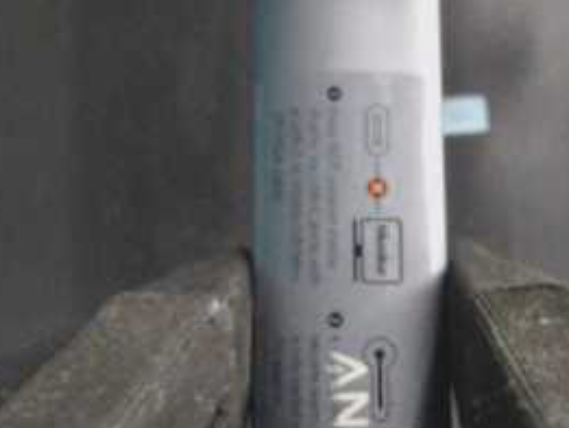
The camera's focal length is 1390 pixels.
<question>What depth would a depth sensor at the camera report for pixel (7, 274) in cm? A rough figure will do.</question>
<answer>18</answer>
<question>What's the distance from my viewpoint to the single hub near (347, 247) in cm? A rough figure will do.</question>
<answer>13</answer>
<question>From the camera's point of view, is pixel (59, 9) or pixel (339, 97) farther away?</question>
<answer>pixel (59, 9)</answer>
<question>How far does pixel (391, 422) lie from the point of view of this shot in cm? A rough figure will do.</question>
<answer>13</answer>
